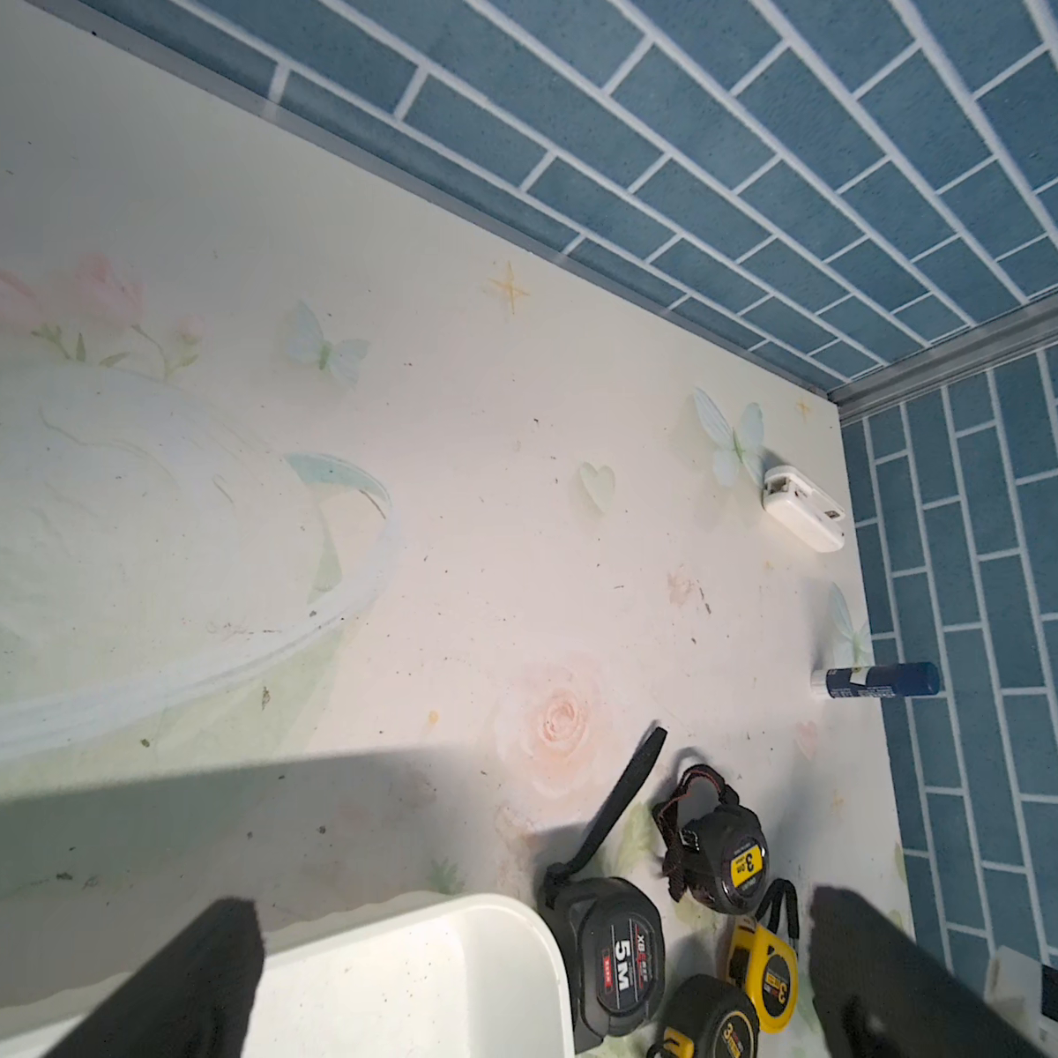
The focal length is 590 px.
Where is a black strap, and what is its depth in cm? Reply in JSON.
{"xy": [636, 773], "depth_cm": 39.3}
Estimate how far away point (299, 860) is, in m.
0.262
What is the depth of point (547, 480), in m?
0.391
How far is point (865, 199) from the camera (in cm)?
43.6
